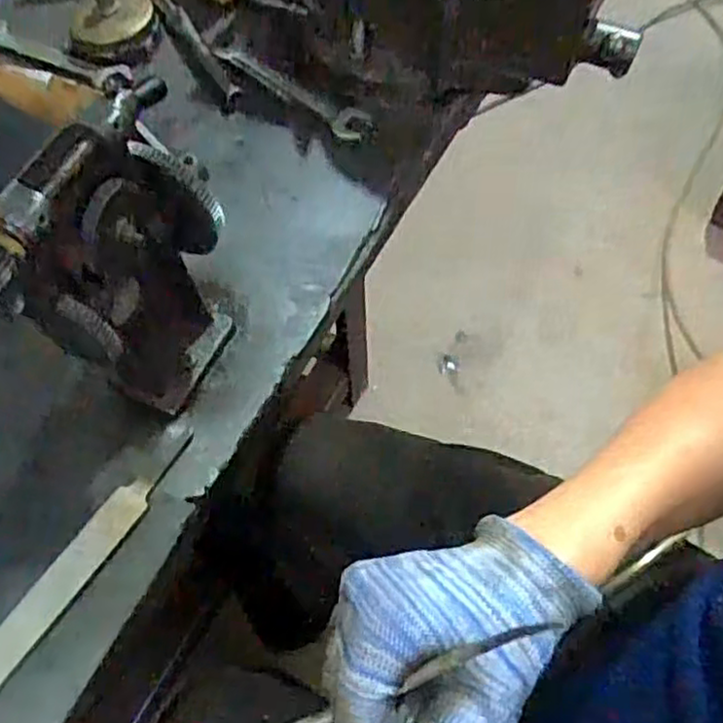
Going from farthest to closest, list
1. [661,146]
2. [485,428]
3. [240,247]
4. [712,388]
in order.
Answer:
[661,146], [485,428], [240,247], [712,388]

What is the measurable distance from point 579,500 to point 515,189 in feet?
3.835

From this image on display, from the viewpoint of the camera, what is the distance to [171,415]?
464mm

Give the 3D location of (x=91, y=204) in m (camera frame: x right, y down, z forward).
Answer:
(-0.144, -0.082, 0.380)

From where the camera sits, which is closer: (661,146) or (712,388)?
(712,388)

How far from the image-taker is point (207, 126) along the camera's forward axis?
2.012ft

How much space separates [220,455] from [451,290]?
0.834m

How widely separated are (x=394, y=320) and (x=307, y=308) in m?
0.664

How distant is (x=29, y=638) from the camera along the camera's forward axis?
38.8cm

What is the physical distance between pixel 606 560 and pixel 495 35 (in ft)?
1.449

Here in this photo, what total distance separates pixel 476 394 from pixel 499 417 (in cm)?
5.4

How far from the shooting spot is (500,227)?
144.4 centimetres

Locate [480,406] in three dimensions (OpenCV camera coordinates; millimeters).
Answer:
(185, 74, 1131)

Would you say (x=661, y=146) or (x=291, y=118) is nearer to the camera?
(x=291, y=118)

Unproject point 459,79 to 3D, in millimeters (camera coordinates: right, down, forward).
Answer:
(80, -232, 622)

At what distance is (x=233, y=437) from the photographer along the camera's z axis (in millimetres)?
464

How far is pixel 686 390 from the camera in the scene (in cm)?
37.7

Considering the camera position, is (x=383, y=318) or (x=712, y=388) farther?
(x=383, y=318)

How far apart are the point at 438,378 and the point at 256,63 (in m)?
0.622

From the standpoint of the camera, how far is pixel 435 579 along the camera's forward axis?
27.4cm

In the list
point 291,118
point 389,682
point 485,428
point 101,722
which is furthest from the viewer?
point 485,428

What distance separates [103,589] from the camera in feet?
1.339

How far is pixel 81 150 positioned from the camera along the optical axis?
360 mm
